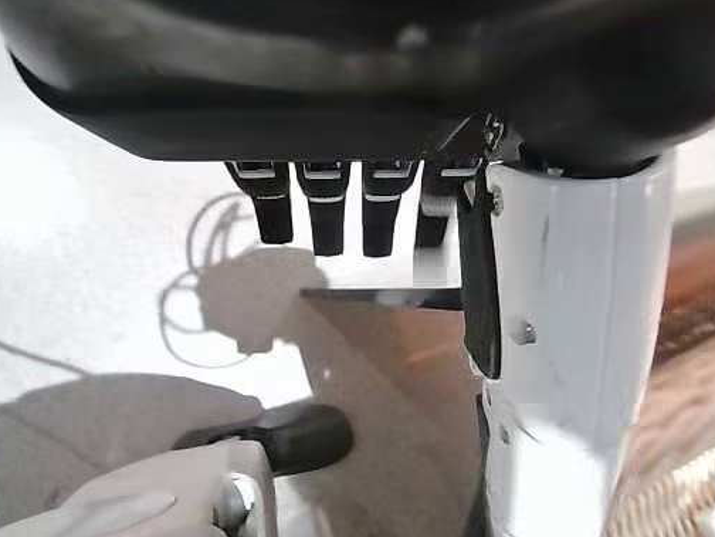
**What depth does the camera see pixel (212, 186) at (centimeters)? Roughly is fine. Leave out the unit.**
48

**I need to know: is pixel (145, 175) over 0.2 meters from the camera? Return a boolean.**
true

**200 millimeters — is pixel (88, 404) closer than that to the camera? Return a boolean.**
false

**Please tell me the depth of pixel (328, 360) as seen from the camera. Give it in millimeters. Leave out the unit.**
495

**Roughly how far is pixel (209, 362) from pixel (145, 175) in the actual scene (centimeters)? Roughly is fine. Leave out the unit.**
20

